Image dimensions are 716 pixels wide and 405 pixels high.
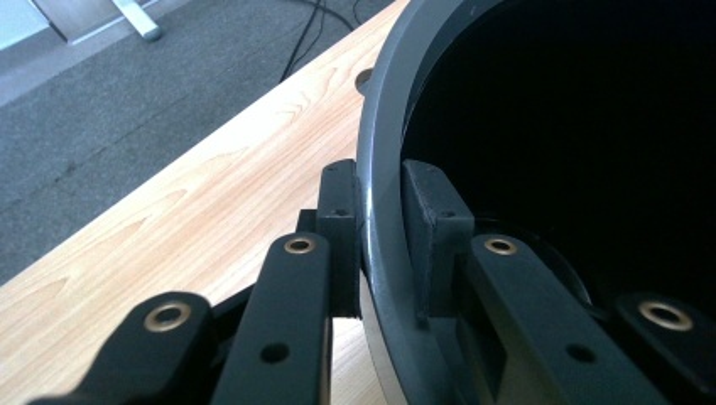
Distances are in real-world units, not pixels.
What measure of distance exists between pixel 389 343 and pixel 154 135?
4.324 feet

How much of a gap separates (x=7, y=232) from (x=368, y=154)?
140.4 centimetres

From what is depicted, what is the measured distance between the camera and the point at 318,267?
0.068 m

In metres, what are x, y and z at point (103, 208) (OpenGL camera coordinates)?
(-0.759, -0.017, -1.087)

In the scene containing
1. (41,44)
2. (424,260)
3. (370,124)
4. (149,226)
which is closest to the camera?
(424,260)

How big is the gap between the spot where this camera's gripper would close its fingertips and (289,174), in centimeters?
31.8

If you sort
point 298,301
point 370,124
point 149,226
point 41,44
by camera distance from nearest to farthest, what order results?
point 298,301 < point 370,124 < point 149,226 < point 41,44

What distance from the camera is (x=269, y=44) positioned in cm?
134.8

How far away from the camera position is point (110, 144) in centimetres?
117.7

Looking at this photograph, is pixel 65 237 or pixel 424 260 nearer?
pixel 424 260

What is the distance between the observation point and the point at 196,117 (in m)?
1.216

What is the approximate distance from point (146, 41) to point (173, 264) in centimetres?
133.6

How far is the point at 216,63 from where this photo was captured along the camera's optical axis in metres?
1.315

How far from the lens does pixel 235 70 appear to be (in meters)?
1.299

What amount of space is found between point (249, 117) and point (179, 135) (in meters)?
0.872

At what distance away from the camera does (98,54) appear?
1338mm

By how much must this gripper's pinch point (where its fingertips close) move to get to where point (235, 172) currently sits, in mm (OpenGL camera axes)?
(-144, 29, -309)

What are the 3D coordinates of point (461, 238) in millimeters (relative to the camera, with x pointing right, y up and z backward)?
(22, -8, -79)

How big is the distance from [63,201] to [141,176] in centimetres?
23.4

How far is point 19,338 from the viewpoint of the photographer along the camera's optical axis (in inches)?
13.68

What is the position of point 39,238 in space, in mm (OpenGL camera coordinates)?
(-920, -105, -1050)

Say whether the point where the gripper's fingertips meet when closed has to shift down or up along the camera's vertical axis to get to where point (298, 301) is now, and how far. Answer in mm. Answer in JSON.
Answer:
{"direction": "down", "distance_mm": 21}

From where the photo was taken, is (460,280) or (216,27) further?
(216,27)

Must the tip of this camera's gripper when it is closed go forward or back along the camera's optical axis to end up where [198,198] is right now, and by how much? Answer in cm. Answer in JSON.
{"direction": "forward", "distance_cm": 29.6}

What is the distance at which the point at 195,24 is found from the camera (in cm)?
139.4

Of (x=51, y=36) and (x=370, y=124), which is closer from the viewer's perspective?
(x=370, y=124)
